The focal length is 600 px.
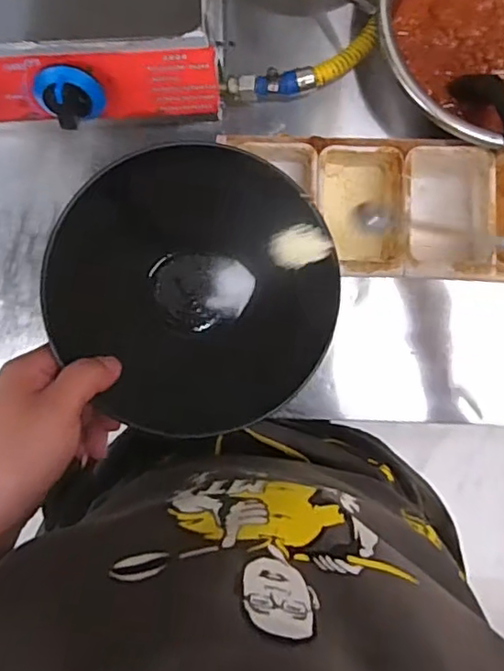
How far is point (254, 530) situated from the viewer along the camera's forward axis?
1.000 ft

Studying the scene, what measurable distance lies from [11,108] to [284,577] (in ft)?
1.446

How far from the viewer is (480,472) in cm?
127.6

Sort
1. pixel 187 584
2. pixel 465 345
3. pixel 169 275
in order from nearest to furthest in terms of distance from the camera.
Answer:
pixel 187 584 → pixel 169 275 → pixel 465 345

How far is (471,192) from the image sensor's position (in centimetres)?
51.4

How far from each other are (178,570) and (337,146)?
0.342 meters

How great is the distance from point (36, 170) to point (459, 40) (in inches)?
16.09

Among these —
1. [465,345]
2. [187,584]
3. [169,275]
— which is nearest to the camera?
[187,584]

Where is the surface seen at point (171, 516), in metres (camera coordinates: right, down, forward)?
(-0.041, 0.091, 0.327)

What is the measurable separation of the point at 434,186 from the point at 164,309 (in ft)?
0.886

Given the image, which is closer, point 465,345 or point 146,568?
point 146,568

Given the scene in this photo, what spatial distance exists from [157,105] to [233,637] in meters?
0.412

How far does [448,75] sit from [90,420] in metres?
0.417

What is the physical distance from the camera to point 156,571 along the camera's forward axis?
0.940ft

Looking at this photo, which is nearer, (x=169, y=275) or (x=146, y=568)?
(x=146, y=568)

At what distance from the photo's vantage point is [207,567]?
28.4 cm

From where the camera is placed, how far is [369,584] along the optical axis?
0.920ft

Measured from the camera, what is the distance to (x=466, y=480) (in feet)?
4.239

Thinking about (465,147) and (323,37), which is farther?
(323,37)

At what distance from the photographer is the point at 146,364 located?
1.561ft

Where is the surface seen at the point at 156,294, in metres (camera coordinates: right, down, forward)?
(-0.075, -0.035, 0.466)

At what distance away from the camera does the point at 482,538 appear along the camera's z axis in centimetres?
125.6

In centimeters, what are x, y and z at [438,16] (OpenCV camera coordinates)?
(16.8, -28.8, 49.8)
